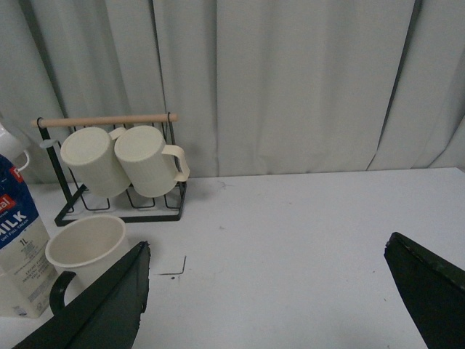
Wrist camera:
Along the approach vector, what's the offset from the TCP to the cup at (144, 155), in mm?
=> 304 mm.
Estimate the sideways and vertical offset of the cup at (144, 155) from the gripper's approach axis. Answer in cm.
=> Left 13.8 cm and down 11.3 cm.
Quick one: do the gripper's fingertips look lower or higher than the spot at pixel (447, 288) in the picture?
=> Higher.
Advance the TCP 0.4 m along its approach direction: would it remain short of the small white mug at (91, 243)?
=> Nope.
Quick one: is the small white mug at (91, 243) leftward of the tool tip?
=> Yep.
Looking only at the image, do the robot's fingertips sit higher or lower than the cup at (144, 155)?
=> Lower.
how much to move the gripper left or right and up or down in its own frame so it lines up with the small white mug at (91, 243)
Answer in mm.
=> Left 211 mm and down 217 mm.
